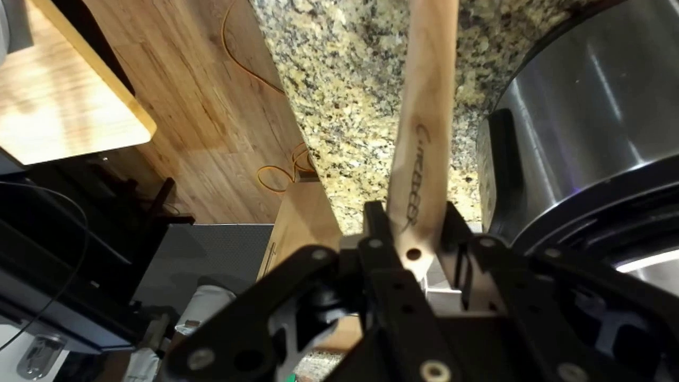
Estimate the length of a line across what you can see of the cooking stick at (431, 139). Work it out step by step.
Actual span: about 1.9 cm
Edges: (397, 136), (450, 141)
Span in pixels = sqrt((450 - 397)^2 + (141 - 136)^2) = 53 px
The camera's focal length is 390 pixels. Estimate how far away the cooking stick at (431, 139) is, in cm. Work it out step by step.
Depth = focal length * actual span / span in pixels = 390 * 1.9 / 53 = 14.0 cm
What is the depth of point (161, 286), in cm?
339.0
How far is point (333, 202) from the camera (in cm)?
55.7
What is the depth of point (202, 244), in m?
2.634
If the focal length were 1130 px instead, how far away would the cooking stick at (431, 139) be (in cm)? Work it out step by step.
Depth = focal length * actual span / span in pixels = 1130 * 1.9 / 53 = 40.5 cm
